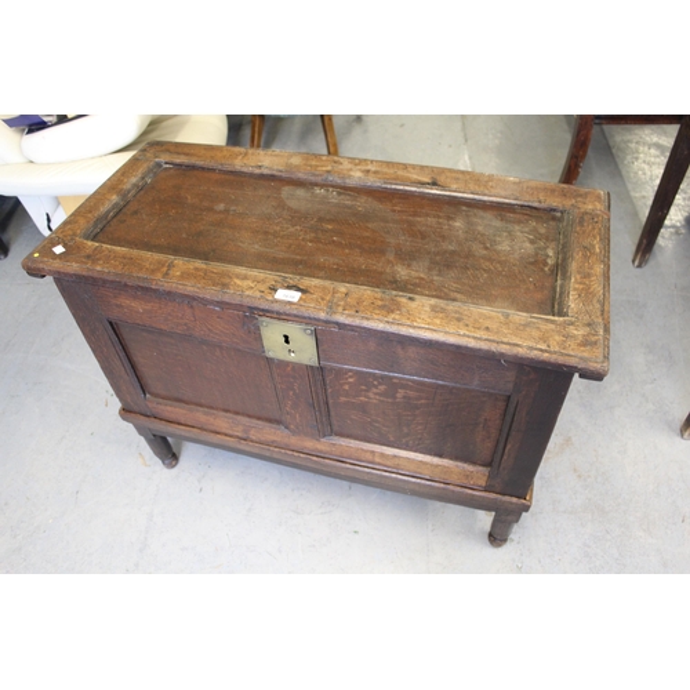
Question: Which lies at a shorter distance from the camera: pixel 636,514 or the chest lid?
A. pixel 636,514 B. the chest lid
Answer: B. the chest lid

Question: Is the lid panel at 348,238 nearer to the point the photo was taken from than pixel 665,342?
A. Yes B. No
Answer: A. Yes

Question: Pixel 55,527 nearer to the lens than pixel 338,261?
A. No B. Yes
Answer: A. No

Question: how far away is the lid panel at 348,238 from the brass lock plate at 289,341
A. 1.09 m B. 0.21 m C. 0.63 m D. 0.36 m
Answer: B. 0.21 m

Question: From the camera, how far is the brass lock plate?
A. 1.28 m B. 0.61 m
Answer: A. 1.28 m

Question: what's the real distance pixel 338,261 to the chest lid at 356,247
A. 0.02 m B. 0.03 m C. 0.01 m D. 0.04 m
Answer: D. 0.04 m

